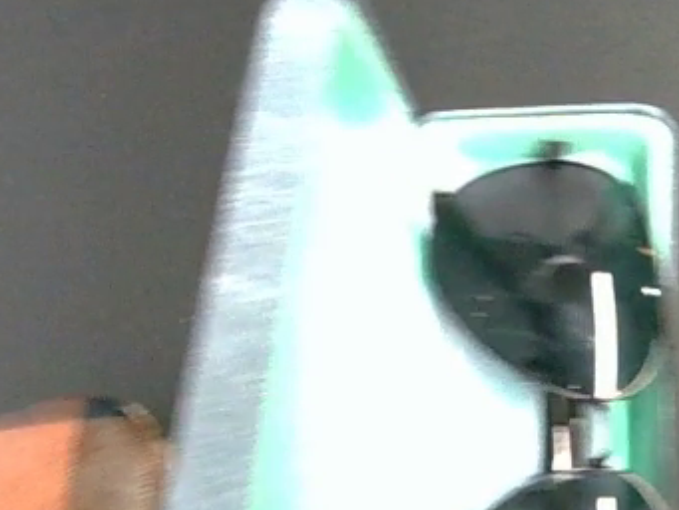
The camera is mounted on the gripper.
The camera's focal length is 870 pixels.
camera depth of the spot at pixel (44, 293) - 28.3cm
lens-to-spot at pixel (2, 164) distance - 30.6cm
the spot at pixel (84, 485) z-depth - 21.8cm
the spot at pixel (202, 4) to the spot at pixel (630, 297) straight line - 18.1cm
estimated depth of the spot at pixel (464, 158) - 23.0cm
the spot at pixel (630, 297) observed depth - 19.1cm
